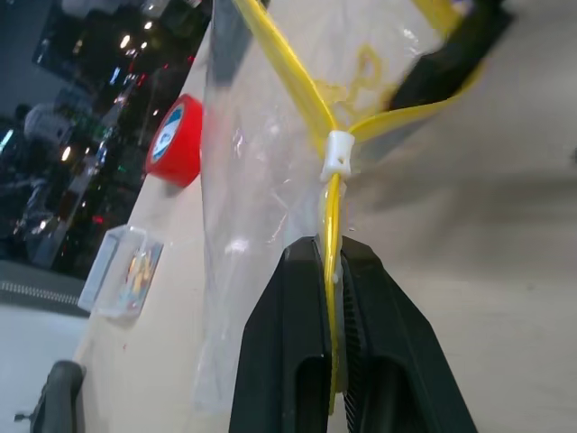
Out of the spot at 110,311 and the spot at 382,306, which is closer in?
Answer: The spot at 382,306.
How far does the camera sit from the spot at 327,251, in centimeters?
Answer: Approximately 7.9 centimeters.
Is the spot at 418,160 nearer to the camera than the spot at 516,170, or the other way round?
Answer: The spot at 516,170.
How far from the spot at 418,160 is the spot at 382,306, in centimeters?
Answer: Approximately 12.0 centimeters.
